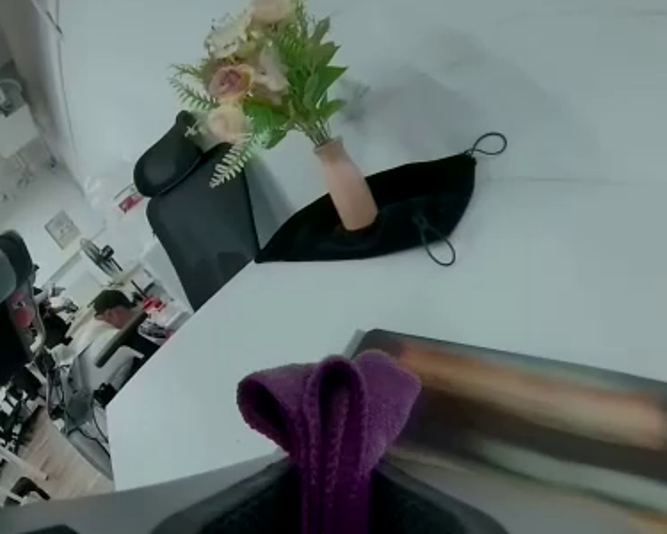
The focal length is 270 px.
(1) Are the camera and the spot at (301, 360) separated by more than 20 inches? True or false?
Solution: false
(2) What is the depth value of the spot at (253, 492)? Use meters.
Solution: 0.062 meters
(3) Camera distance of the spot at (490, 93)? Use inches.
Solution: 12.0 inches
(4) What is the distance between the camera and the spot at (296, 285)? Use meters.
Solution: 0.357 meters
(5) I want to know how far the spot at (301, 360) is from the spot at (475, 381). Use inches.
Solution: 5.8 inches
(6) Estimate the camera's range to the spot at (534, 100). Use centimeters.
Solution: 27.2 centimeters
